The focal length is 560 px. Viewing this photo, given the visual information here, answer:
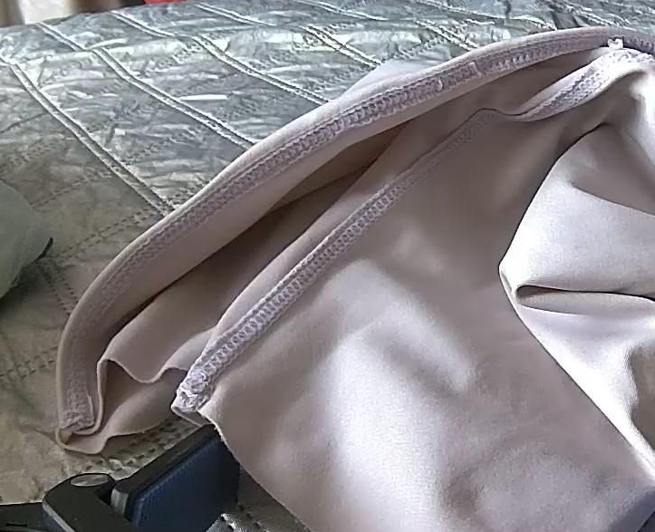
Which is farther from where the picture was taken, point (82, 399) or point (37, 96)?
point (37, 96)

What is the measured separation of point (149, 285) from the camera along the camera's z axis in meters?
0.150

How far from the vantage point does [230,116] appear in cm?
29.5

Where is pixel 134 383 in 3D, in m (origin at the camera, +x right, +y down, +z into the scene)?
(-0.054, 0.031, 0.149)

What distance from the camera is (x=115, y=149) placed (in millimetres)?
286

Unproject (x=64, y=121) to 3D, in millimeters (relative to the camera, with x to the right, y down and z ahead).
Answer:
(-172, -89, 328)

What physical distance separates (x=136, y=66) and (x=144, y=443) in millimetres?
302

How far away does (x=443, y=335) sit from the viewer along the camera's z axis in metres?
0.139

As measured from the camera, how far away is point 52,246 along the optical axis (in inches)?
9.05

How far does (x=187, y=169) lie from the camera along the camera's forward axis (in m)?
0.261

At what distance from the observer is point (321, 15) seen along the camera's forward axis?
1.306 ft

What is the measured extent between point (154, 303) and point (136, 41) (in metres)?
0.338

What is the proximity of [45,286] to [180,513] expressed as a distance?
131 millimetres

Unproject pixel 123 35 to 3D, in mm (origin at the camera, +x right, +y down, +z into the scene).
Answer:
(-179, -188, 429)

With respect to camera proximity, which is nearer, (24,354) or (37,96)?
(24,354)

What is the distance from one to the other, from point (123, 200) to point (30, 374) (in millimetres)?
98

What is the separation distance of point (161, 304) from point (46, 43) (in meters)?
0.439

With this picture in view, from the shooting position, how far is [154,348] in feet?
0.482

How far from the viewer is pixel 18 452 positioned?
6.02 inches

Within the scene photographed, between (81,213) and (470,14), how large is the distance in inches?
11.34
